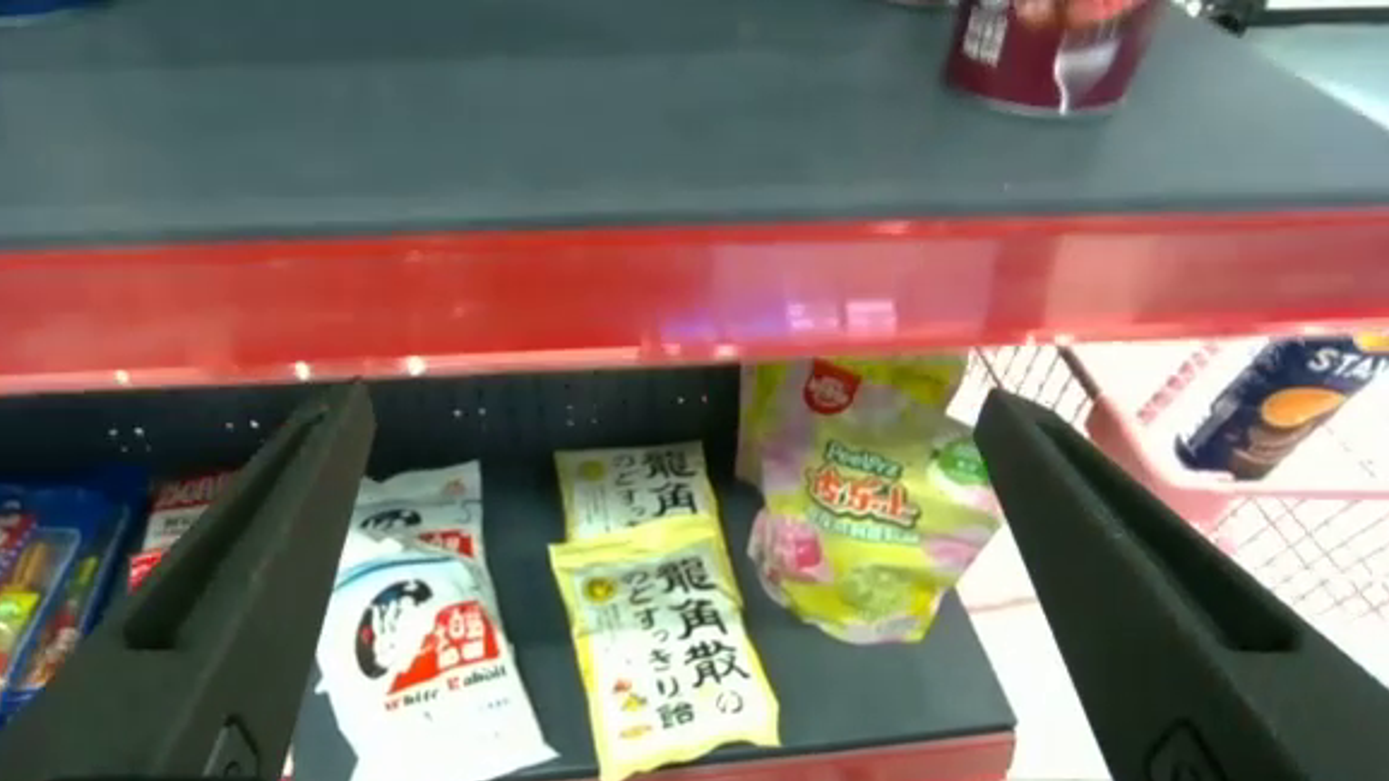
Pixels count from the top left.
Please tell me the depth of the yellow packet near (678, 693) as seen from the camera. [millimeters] I'd say 535 millimeters.
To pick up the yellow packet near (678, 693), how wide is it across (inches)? I'd estimate 4.7 inches.
